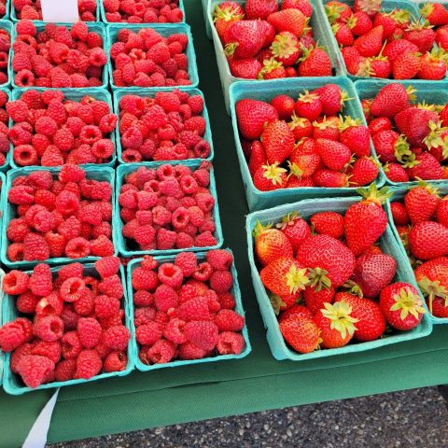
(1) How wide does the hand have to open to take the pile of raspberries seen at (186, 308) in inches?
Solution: 4.1
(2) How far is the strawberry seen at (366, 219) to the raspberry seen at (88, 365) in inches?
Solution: 10.1
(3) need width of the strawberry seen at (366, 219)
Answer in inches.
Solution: 1.4
